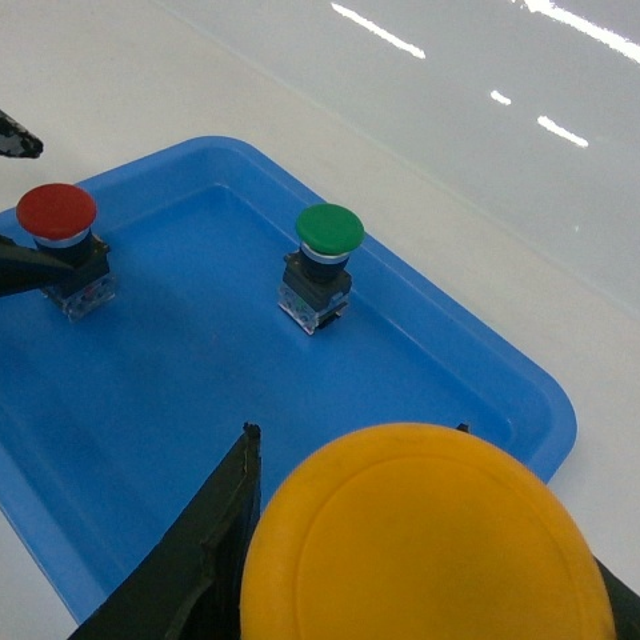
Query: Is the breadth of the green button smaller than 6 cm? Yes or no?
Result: Yes
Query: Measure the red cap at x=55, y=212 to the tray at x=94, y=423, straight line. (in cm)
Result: Close to 11.1 cm.
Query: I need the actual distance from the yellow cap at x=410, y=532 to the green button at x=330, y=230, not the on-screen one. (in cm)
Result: Estimated: 24.2 cm.
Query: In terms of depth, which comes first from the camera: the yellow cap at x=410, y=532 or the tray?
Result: I'd say the yellow cap.
